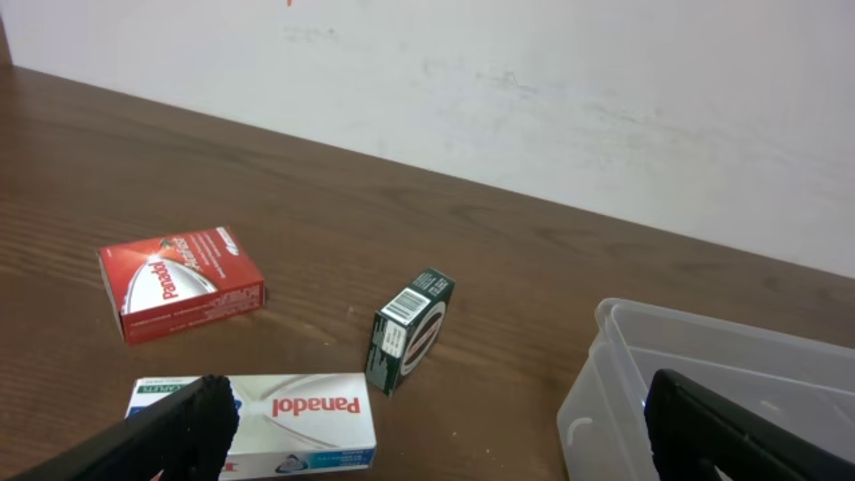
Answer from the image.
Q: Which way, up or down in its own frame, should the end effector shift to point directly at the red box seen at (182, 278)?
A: down
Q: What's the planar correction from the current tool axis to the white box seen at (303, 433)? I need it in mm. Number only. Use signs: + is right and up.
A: (-65, -116)
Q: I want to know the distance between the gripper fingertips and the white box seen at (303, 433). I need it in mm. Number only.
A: 159
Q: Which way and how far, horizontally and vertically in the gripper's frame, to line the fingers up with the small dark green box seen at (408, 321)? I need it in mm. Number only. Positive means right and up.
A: (-13, -85)
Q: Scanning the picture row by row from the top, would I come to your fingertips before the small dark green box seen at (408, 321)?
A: no
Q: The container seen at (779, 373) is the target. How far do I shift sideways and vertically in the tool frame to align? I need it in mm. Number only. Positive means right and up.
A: (230, -131)
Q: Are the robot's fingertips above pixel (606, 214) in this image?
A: no
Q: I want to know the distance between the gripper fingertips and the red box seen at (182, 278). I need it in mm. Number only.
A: 255
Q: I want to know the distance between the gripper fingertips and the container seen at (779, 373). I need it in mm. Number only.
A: 302
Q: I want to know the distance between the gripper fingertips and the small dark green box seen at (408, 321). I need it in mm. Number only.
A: 165
